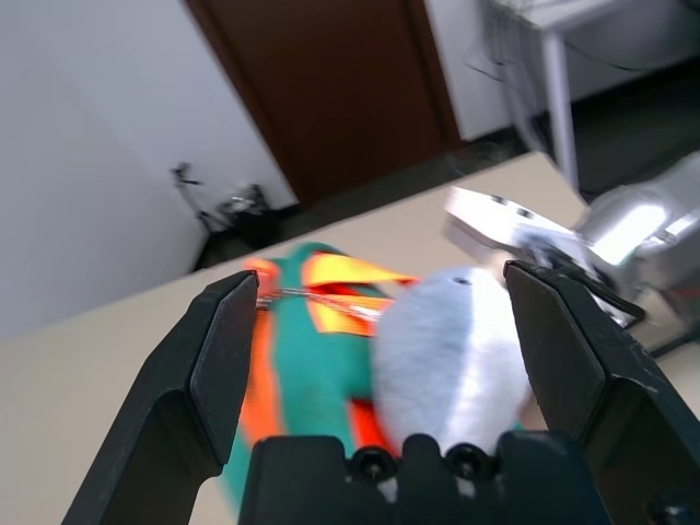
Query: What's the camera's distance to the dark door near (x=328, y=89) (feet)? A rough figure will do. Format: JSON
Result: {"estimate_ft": 7}
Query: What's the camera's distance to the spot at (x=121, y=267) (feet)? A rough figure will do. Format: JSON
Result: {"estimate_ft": 6}
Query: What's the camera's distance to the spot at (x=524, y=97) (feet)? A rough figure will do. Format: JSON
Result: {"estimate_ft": 6}
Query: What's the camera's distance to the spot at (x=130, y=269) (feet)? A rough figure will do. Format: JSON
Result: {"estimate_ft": 6}
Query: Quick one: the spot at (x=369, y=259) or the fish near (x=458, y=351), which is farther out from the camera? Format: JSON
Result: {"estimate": "spot at (x=369, y=259)"}
